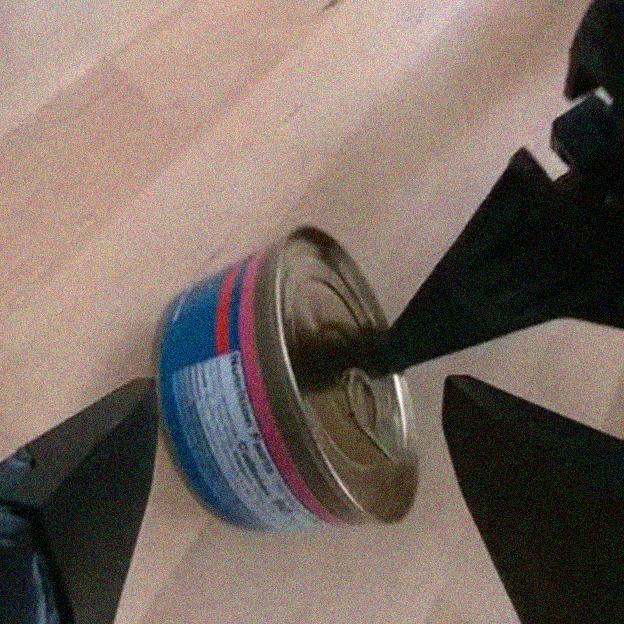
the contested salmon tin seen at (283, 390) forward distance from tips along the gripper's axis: 3.8 centimeters
